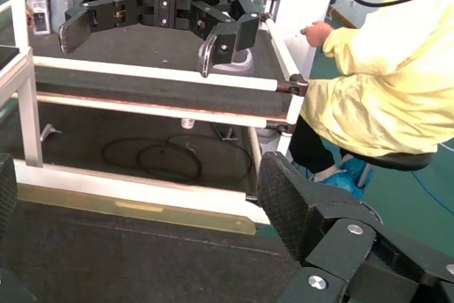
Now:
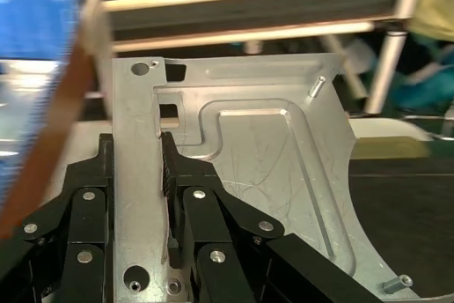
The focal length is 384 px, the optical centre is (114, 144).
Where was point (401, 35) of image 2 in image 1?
[288, 137]
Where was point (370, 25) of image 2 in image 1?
[265, 124]
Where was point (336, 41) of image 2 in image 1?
[255, 132]
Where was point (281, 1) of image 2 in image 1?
[198, 89]
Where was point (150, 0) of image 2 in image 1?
[92, 65]
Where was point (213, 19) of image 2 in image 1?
[140, 92]
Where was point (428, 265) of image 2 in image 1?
out of view
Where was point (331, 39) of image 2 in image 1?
[252, 129]
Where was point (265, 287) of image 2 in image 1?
on the gripper
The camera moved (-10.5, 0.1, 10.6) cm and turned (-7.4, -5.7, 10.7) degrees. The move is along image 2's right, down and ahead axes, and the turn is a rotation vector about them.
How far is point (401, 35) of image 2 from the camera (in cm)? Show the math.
In image 1: (288, 137)
Lens distortion: small
Corrected for the turn = (288, 137) rotated by (7.4, 5.7, -10.7) degrees = (330, 47)
Shift in x = 330 − 401 = -71 px
Pixels from centre = 330 − 114 = 216 px
Depth = (focal length × move right − pixels from centre × move ahead) / shift = (384 × (-10.5) − 216 × 10.6) / (-71) = (-4032 − 2289.6) / (-71) = -6321.6 / (-71) = 89.0 cm
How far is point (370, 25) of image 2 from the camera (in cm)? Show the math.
In image 1: (265, 124)
Lens distortion: small
Corrected for the turn = (265, 124) rotated by (7.4, 5.7, -10.7) degrees = (303, 38)
Shift in x = 303 − 370 = -67 px
Pixels from centre = 303 − 114 = 189 px
Depth = (focal length × move right − pixels from centre × move ahead) / shift = (384 × (-10.5) − 189 × 10.6) / (-67) = (-4032 − 2003.4) / (-67) = -6035.4 / (-67) = 90.1 cm
